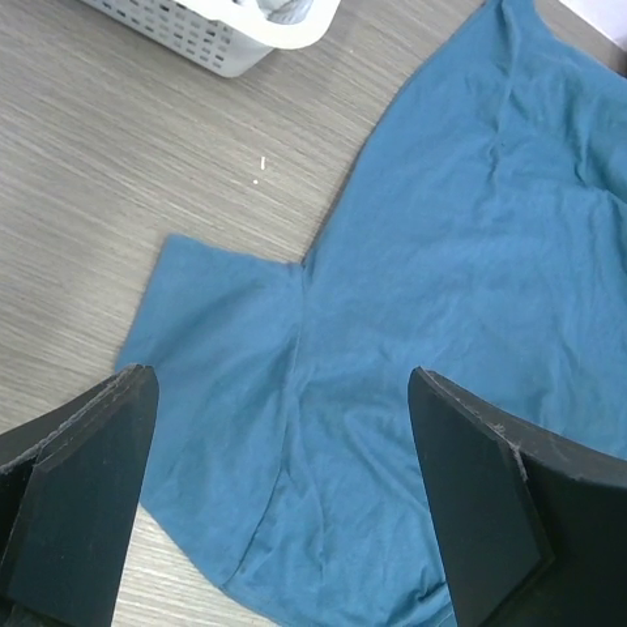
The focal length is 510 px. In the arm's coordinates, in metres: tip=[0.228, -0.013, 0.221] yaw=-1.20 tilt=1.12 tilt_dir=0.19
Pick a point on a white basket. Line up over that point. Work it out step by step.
White basket: pixel (201, 32)
Spot straight below the gripper: (174, 407)
Offset right in the picture ~ -0.004 m
Offset up in the picture ~ 0.239 m
Picture right, in the arm's axes = (cos(yaw), sin(yaw)) = (cos(-1.20), sin(-1.20)) = (0.362, -0.932)
Picture up, in the arm's axes = (-sin(yaw), cos(yaw)) = (0.932, 0.362)
Move = offset right * picture right + offset up * picture up = -0.004 * (0.362, -0.932) + 0.239 * (0.932, 0.362) = (0.221, 0.090) m
Target = tip + move = (0.228, -0.013) + (0.221, 0.090) = (0.449, 0.077) m
Length of the move = sqrt(0.221**2 + 0.090**2) = 0.239 m
Lined up to begin with (within 0.02 m)? 0.239 >= 0.02, so no
